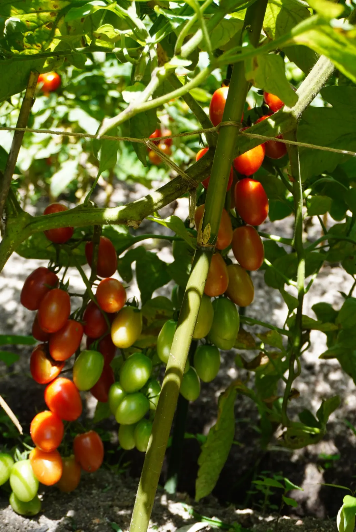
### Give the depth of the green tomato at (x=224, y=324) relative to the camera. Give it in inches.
23.0 inches.

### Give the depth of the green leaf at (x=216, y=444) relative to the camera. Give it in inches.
25.9 inches.

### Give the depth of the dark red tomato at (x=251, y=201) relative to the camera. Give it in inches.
23.4 inches.

